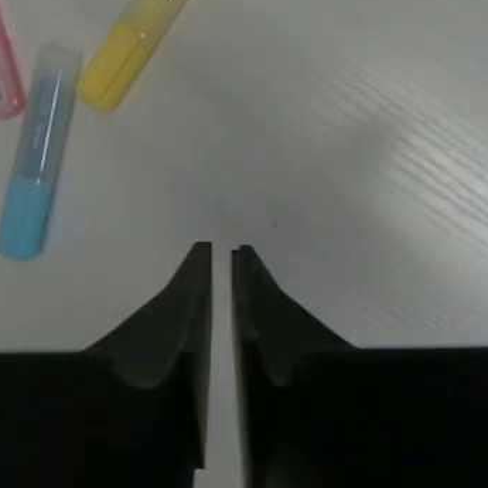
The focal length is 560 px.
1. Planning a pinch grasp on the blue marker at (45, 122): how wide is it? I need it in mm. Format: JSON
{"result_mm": 24}
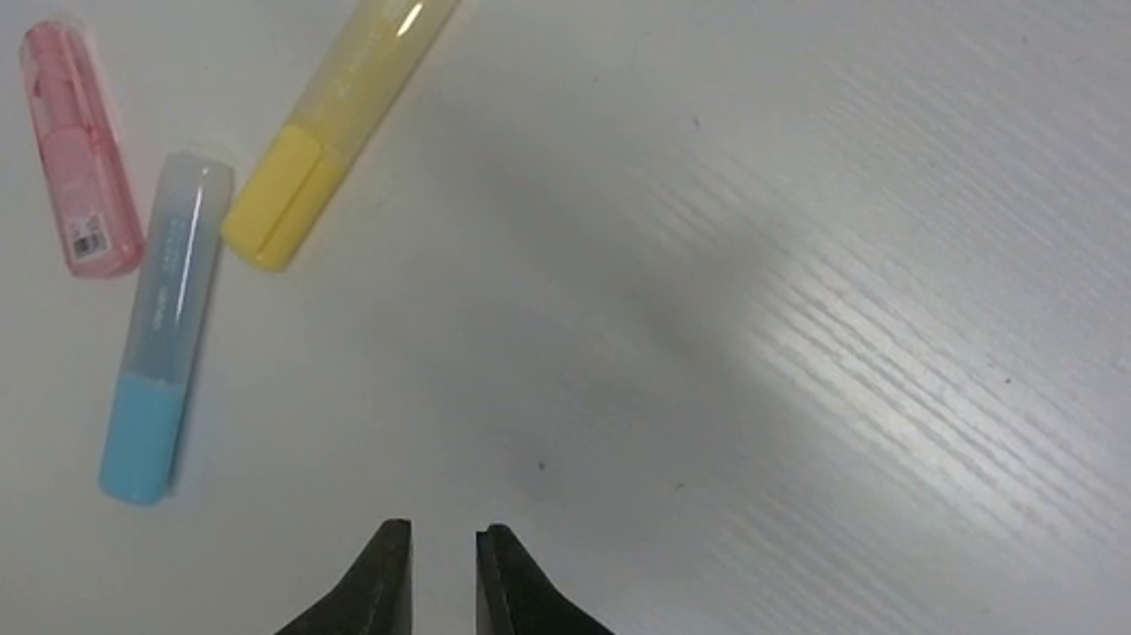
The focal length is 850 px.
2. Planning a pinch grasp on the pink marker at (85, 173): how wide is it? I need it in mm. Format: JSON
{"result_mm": 25}
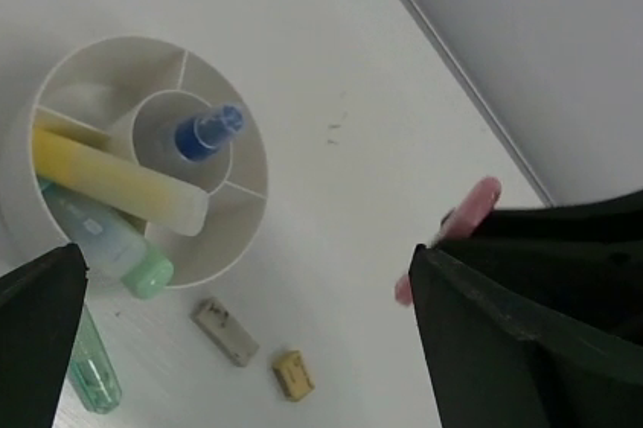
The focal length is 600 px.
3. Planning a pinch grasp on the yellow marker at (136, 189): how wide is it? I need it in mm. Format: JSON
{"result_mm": 23}
